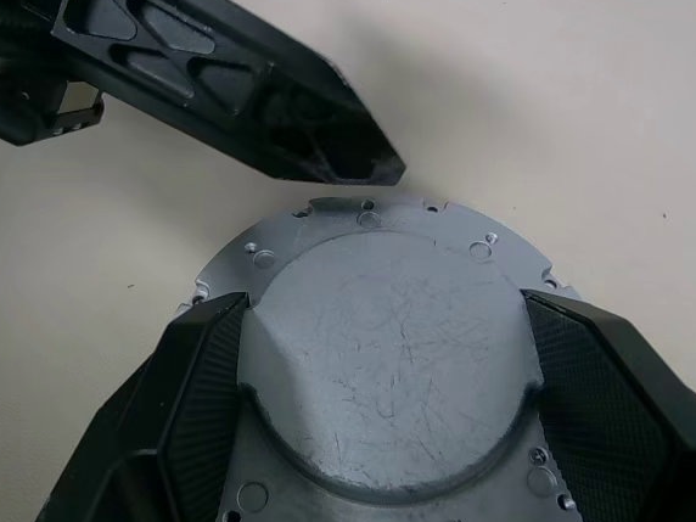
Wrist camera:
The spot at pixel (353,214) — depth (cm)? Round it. Around 11 centimeters.
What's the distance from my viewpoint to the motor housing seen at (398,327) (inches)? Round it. Around 4 inches.
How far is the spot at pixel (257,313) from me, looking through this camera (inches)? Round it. Around 4 inches.
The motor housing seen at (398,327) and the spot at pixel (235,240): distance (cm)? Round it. Around 4 centimeters.
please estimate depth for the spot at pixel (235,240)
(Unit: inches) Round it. Around 4 inches.
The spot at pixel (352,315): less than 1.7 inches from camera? No.
